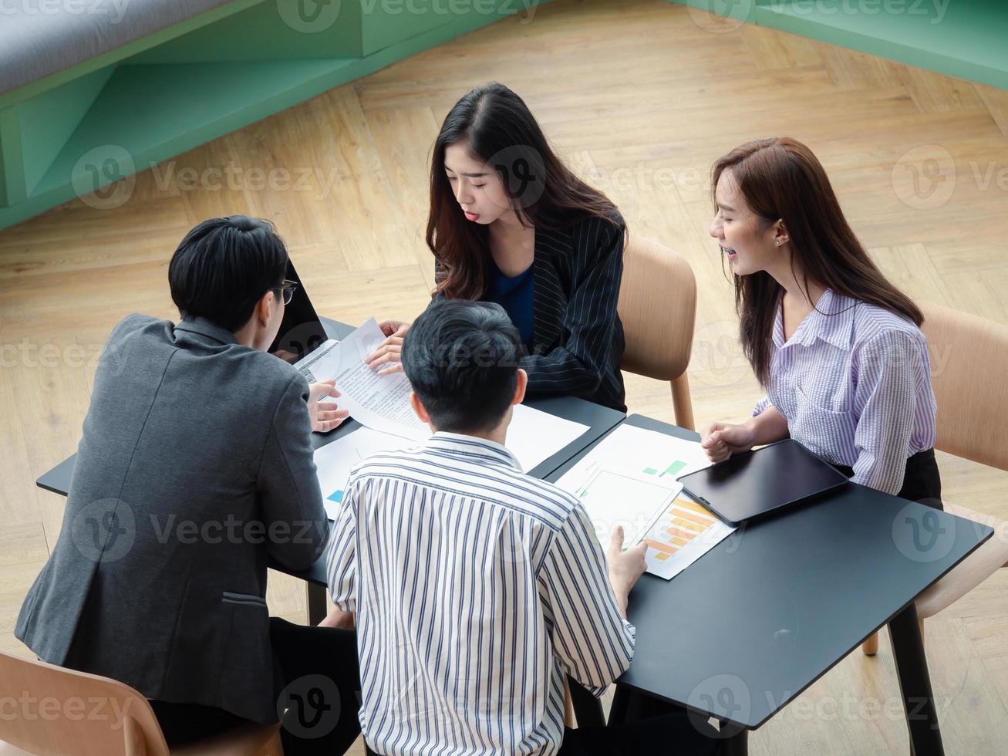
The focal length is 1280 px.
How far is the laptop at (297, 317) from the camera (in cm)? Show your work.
Endpoints: (289, 258), (270, 352)
Actual size ≈ 19.7 cm
Apparent size = √((289 − 270)² + (352 − 258)²) = 96 px
Depth = focal length × actual size ÷ apparent size = 1280 × 19.7 ÷ 96 = 262.7 cm
